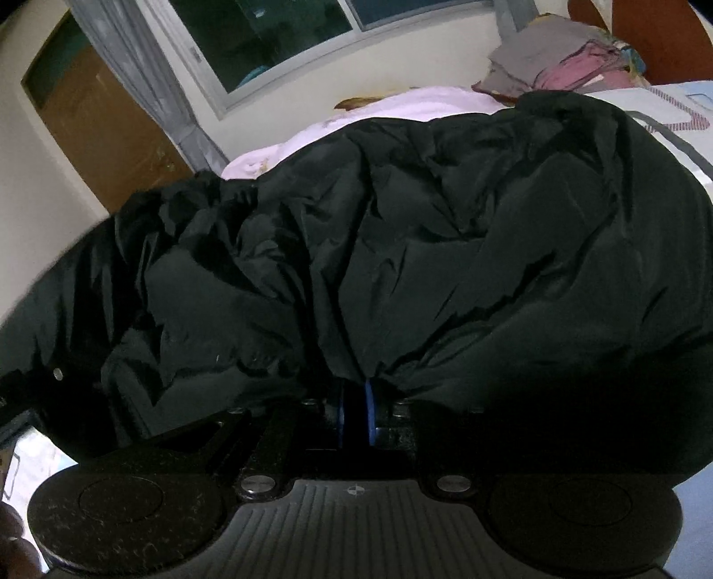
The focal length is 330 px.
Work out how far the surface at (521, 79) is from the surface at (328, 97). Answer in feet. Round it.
3 ft.
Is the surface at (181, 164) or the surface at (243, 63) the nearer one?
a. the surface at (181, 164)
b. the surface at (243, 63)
b
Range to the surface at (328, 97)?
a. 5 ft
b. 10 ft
a
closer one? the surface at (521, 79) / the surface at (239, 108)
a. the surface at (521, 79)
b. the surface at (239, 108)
a
